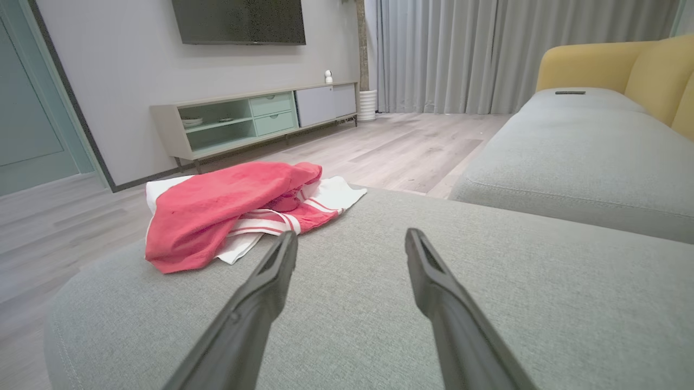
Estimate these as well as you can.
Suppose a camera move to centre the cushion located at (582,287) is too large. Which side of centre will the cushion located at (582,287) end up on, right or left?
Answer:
left
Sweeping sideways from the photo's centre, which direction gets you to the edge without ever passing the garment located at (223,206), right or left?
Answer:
right
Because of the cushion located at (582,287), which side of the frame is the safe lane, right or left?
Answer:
left
